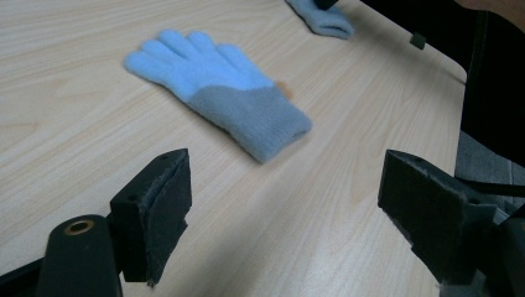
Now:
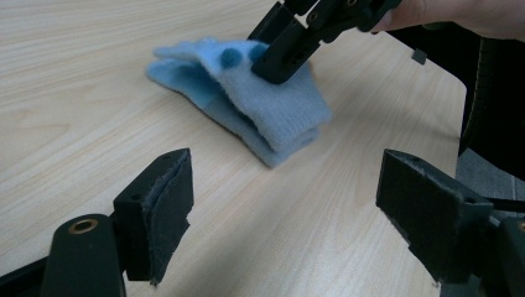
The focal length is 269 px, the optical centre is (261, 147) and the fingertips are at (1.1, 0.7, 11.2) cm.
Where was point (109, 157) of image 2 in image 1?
[84, 158]
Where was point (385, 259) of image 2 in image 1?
[382, 258]
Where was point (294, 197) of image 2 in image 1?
[286, 195]
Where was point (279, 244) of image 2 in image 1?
[271, 245]
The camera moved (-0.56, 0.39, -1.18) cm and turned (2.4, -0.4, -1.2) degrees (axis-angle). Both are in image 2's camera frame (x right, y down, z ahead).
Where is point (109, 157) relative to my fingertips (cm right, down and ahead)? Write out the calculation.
Same point in image 1: (84, 158)
Lens distortion: small
Corrected for the turn = (84, 158) rotated by (-2.4, 0.4, 1.2) degrees = (86, 166)
Shift in x = 86 − 109 = -23 px
Pixels from centre = 86 − 261 = -175 px
Depth = (focal length × move right − pixels from centre × move ahead) ÷ shift = (269 × (-0.56) − (-175) × (-1.18)) ÷ (-23) = (-150.64 − 206.5) ÷ (-23) = -357.14 ÷ (-23) = 15.5 cm
Right of the camera = (x − centre x) × depth ÷ focal length = (109 − 261) × 15.5 ÷ 269 = -8.8 cm
Down from the camera = (y − centre y) × depth ÷ focal length = (157 − 147) × 15.5 ÷ 269 = 0.6 cm
Offset = (right, down, depth) − fingertips = (-8.8, 0.6, 15.5) − (1.1, 0.7, 11.2) = (-9.9, -0.1, 4.3) cm
Between the fingers? no
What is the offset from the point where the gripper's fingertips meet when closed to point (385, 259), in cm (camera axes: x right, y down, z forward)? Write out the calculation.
Same point in image 1: (382, 258)
Lens distortion: small
Corrected for the turn = (382, 258) rotated by (-2.4, 0.4, 1.2) degrees = (384, 274)
Shift in y = 274 − 259 = 15 px
Pixels from centre = 274 − 147 = 127 px
Depth = (focal length × move down − pixels from centre × move ahead) ÷ shift = (269 × 0.39 − 127 × (-1.18)) ÷ 15 = (104.91 − (-149.86)) ÷ 15 = 254.77 ÷ 15 = 17.0 cm
Right of the camera = (x − centre x) × depth ÷ focal length = (385 − 261) × 17.0 ÷ 269 = 7.8 cm
Down from the camera = (y − centre y) × depth ÷ focal length = (259 − 147) × 17.0 ÷ 269 = 7.1 cm
Offset = (right, down, depth) − fingertips = (7.8, 7.1, 17.0) − (1.1, 0.7, 11.2) = (6.7, 6.4, 5.8) cm
Between the fingers? no
